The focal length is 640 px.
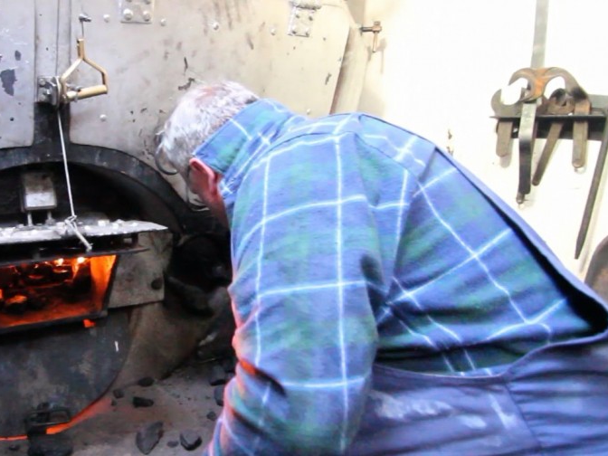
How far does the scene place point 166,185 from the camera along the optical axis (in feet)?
6.23

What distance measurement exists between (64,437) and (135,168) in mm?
841

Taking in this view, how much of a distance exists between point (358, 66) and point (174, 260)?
96 cm

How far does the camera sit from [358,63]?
7.60 ft

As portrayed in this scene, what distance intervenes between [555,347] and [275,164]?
442mm

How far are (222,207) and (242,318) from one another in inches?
12.4

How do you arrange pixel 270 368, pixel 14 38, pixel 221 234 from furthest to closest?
pixel 221 234
pixel 14 38
pixel 270 368

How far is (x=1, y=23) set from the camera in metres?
1.45

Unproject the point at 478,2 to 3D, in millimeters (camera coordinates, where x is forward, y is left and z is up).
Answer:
(2210, -590, 767)

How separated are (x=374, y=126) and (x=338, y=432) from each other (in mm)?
442

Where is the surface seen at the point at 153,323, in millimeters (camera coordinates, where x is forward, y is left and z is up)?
(2244, 538, -341)

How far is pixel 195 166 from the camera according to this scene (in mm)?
1073

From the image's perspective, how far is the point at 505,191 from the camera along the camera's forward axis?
2.21 metres

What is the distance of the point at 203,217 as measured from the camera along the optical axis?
2058 mm

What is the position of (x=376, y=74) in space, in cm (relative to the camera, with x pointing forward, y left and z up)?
(256, -29, 61)

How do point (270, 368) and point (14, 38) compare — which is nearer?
point (270, 368)

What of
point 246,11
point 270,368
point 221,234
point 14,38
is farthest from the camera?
point 221,234

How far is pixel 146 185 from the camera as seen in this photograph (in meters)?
1.85

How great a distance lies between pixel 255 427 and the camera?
81cm

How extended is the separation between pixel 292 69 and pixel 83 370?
1.18 metres

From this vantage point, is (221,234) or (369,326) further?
(221,234)

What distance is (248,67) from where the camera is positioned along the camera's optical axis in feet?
6.22
